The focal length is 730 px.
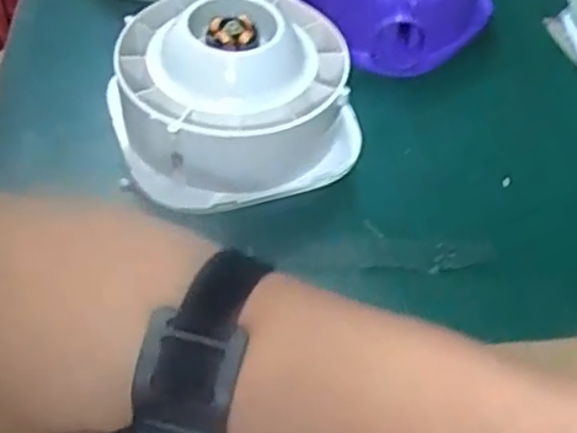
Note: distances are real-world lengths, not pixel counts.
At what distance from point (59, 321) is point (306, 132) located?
0.526 feet

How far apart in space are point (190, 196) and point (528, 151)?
0.195 m

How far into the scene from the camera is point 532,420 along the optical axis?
0.233m

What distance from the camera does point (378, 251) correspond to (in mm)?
381

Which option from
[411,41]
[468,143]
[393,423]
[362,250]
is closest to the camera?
[393,423]

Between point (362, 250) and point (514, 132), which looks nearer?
point (362, 250)

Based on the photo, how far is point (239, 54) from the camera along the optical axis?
0.370 metres

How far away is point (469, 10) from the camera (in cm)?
48.7

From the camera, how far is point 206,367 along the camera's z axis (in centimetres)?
25.3

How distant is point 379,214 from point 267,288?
0.144m

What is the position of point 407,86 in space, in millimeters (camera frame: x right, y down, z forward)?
(77, -83, 465)

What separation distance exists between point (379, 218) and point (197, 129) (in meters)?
0.109

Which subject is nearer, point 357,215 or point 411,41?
point 357,215

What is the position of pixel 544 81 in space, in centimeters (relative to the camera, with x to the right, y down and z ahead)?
(15.8, -8.3, 45.1)

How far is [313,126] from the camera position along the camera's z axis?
38.7cm

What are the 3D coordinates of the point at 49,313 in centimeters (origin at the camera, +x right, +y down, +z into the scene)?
(-9.9, 4.0, 30.1)

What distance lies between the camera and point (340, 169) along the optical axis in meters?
0.415

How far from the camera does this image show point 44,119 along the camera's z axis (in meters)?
0.720

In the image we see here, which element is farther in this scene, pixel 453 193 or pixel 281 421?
pixel 453 193

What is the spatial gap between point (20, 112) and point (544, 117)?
51.9 cm

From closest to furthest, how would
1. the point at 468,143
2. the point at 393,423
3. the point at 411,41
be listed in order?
the point at 393,423 < the point at 468,143 < the point at 411,41

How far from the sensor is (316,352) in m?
0.252

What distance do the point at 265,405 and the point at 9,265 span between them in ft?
0.397
